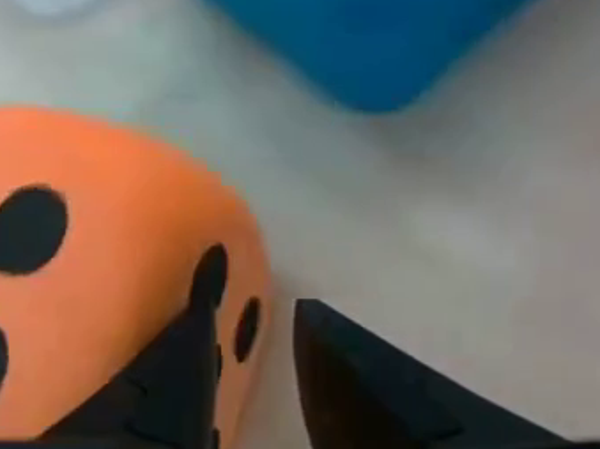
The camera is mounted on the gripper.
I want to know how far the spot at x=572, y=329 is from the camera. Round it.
approx. 15 cm
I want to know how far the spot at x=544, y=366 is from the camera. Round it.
approx. 15 cm
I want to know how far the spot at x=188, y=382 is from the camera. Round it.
approx. 7 cm
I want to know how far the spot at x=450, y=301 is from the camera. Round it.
approx. 16 cm
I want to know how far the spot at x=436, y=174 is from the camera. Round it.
approx. 17 cm
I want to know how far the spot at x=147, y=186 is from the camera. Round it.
approx. 10 cm
